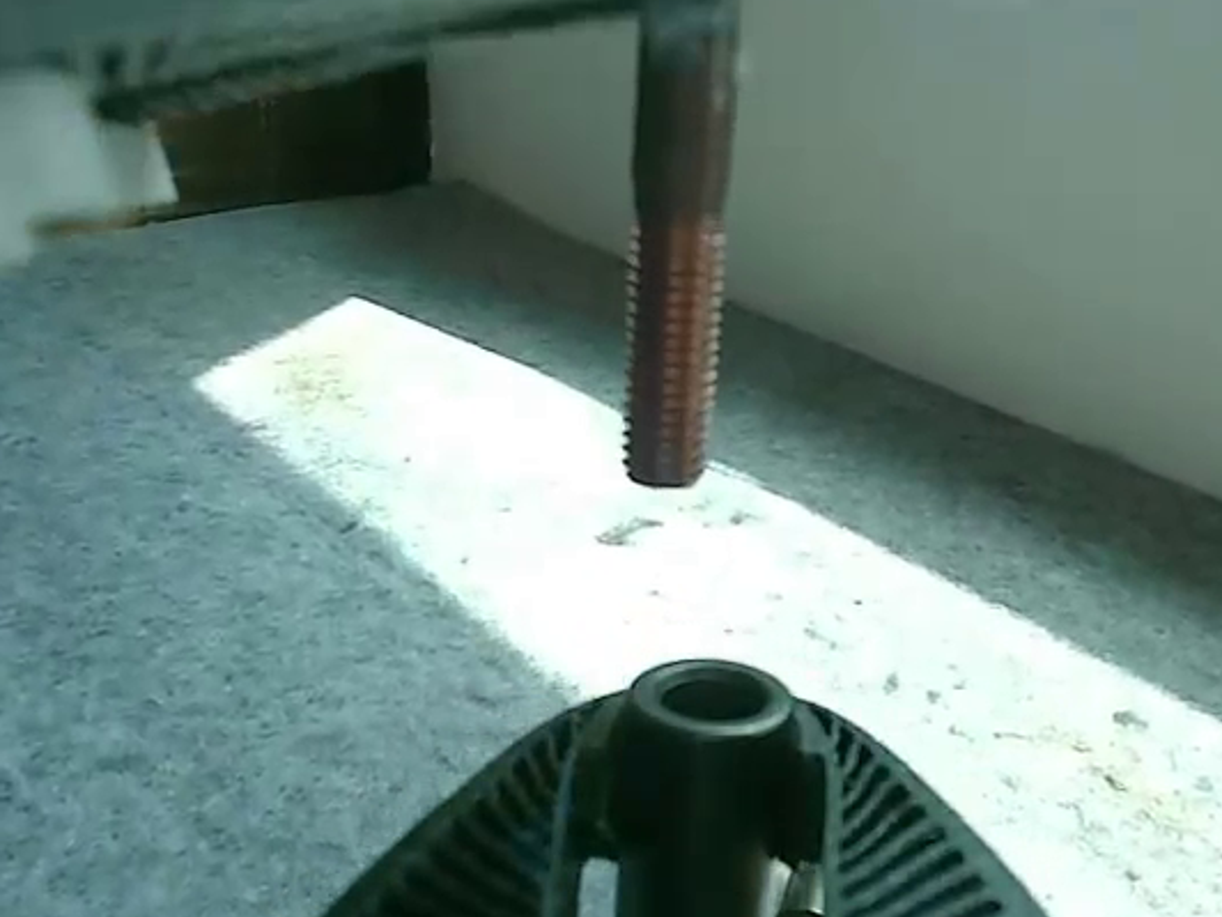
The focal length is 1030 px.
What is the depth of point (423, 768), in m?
0.283
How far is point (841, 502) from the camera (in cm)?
42.7
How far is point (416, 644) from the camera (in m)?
0.325
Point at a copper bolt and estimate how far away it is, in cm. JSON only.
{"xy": [690, 35], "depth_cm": 10.9}
